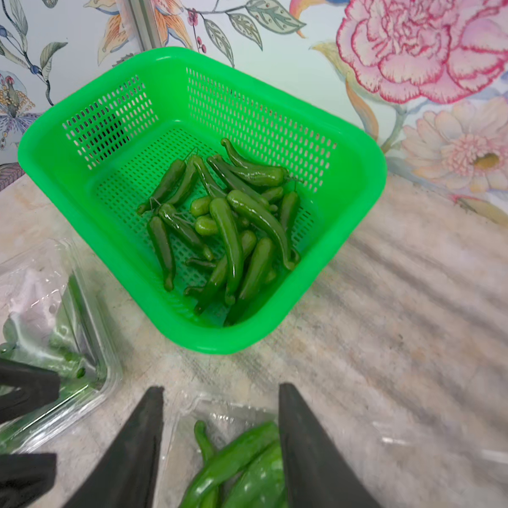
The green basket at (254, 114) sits 337 millimetres from the gripper's fingertips.
